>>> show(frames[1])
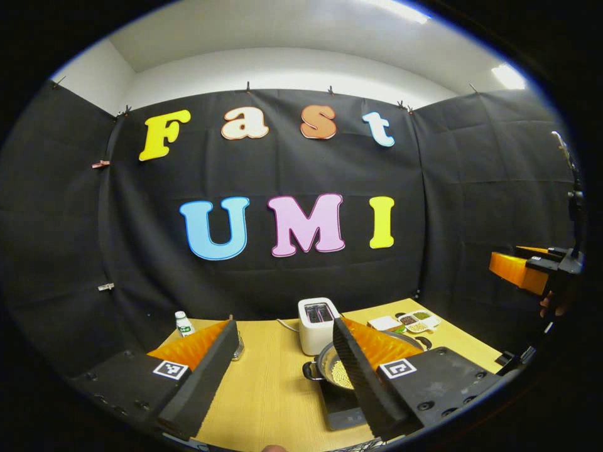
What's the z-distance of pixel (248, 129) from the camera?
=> The range from the camera to pixel (248, 129) is 89.5cm.
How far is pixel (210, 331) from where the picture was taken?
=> Pixel (210, 331) sits 11.1cm from the camera.
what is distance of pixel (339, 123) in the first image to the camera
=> The distance between the lens and pixel (339, 123) in the first image is 96.9cm.
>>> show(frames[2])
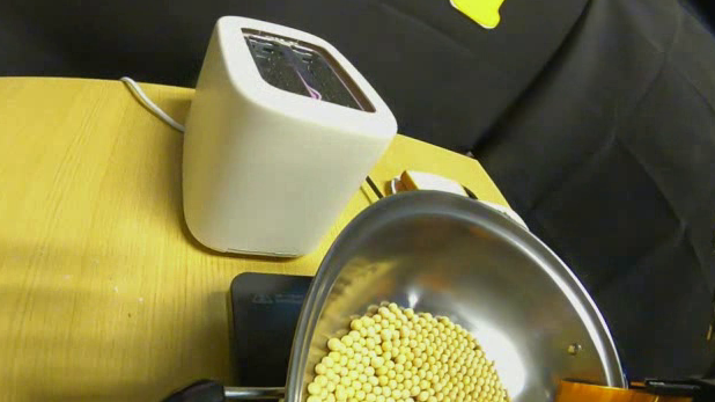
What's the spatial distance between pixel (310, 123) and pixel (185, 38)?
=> The Euclidean distance from pixel (310, 123) to pixel (185, 38) measures 45.2cm.
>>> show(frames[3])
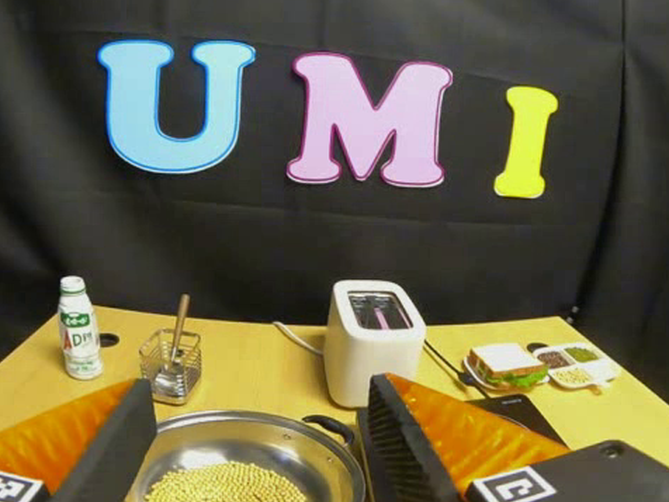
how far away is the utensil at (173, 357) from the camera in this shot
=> The distance from the camera to the utensil at (173, 357) is 64.2cm.
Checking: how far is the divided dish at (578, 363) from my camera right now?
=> The divided dish at (578, 363) sits 74.2cm from the camera.
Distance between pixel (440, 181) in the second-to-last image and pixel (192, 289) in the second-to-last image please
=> The distance from pixel (440, 181) in the second-to-last image to pixel (192, 289) in the second-to-last image is 34.5cm.
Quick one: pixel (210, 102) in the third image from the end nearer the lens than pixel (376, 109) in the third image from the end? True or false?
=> True
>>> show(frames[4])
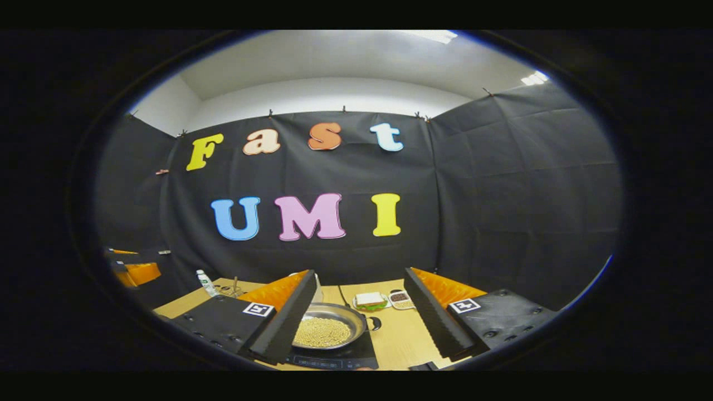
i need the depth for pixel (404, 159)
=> The range from the camera to pixel (404, 159) is 95.9cm.
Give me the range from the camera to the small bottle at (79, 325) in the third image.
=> The depth of the small bottle at (79, 325) in the third image is 62.0cm.
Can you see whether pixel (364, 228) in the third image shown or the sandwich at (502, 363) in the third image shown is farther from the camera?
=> Of pixel (364, 228) in the third image shown and the sandwich at (502, 363) in the third image shown, the more remote from the camera is pixel (364, 228) in the third image shown.
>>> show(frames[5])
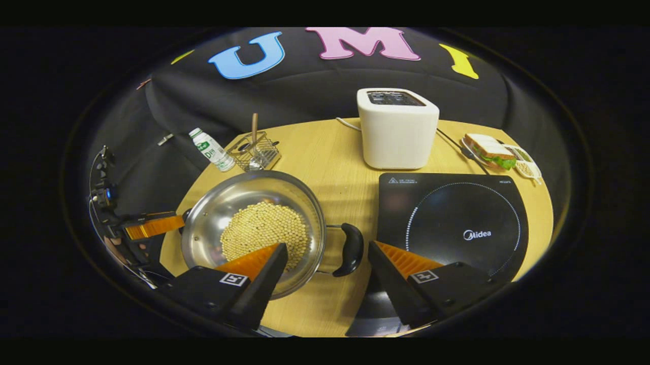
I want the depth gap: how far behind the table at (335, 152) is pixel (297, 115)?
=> Subtracting the depth of the table at (335, 152) from that of pixel (297, 115) gives 24.3cm.
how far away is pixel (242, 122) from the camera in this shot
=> The distance from the camera to pixel (242, 122) comes out to 61.0cm.
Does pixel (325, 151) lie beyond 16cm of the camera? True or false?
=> True
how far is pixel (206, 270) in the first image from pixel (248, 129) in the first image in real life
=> distance from pixel (248, 129) in the first image to pixel (206, 270) in the first image is roughly 82.5cm
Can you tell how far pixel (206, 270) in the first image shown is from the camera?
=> The scene depth at pixel (206, 270) in the first image shown is 87.6cm.
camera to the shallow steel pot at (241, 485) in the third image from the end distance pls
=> The scene depth at the shallow steel pot at (241, 485) in the third image from the end is 49.2cm.
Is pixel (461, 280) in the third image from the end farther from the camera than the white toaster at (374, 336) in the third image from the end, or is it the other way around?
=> Given pixel (461, 280) in the third image from the end and the white toaster at (374, 336) in the third image from the end, the farther one from the lens is pixel (461, 280) in the third image from the end.
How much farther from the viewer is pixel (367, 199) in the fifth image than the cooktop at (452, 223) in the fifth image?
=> The depth gap between the cooktop at (452, 223) in the fifth image and the farther pixel (367, 199) in the fifth image is 10.7cm.
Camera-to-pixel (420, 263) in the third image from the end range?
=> The scene depth at pixel (420, 263) in the third image from the end is 109.1cm.
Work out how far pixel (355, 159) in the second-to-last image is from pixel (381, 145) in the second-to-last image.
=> The estimated distance from pixel (381, 145) in the second-to-last image to pixel (355, 159) in the second-to-last image is 19.3cm.
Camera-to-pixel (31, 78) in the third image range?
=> The distance from the camera to pixel (31, 78) in the third image comes out to 77.5cm.
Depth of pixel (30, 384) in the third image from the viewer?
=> The distance from the camera to pixel (30, 384) in the third image is 59.2cm.
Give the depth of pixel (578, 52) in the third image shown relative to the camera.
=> The camera is separated from pixel (578, 52) in the third image shown by 96.5cm.
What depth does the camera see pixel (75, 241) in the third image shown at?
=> Pixel (75, 241) in the third image shown appears at a camera distance of 91.9cm.
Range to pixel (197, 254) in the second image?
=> In camera coordinates, pixel (197, 254) in the second image has a depth of 29.5cm.
